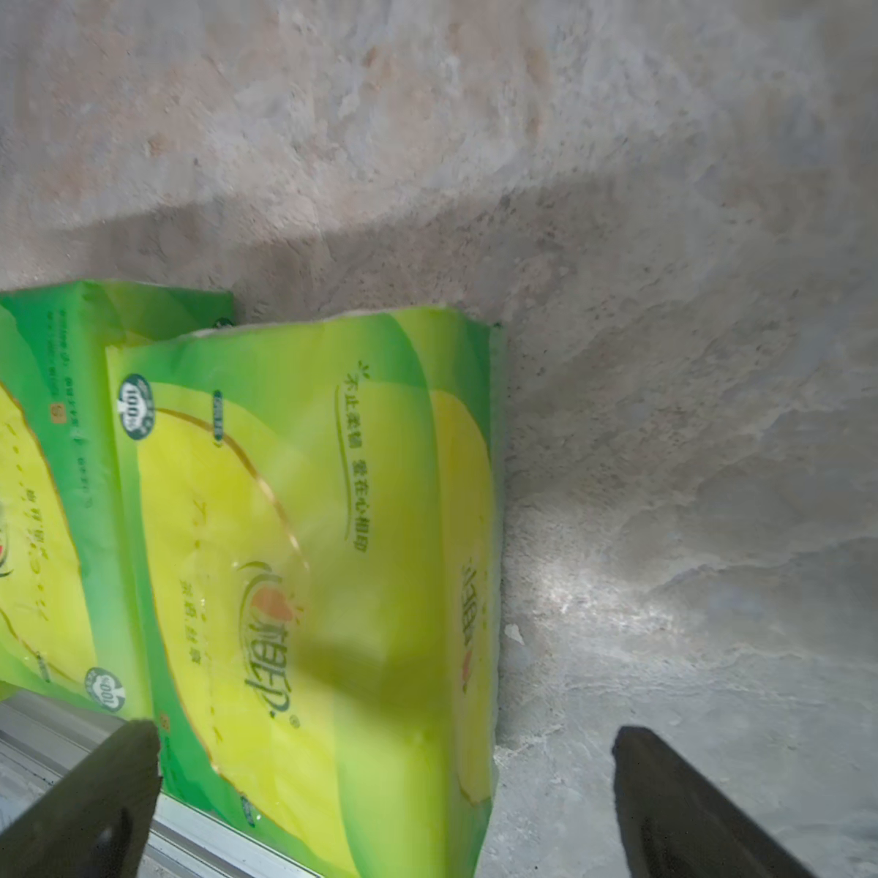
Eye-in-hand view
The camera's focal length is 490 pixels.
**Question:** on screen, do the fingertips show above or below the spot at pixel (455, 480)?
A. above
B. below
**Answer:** B

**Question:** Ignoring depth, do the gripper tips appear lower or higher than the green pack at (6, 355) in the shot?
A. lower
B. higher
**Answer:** A

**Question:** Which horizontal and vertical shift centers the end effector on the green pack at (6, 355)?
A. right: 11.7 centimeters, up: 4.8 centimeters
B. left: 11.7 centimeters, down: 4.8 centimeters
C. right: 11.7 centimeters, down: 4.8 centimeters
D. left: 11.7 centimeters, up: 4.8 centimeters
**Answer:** D

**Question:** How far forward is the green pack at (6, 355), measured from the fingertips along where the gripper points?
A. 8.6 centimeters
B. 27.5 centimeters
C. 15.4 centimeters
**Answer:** A

